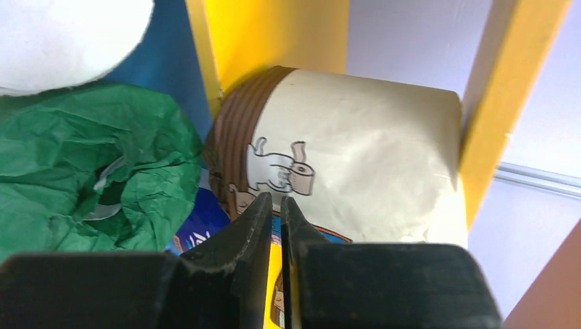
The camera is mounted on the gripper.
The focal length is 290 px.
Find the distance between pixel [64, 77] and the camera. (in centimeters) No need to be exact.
roughly 12 cm
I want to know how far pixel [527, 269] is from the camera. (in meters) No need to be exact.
roughly 0.59 m
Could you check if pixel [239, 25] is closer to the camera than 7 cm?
nope
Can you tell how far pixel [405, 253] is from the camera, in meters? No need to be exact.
roughly 0.03 m
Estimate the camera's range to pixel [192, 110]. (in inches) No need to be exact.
roughly 13 in
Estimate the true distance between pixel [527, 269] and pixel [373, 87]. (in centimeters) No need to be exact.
roughly 67 cm
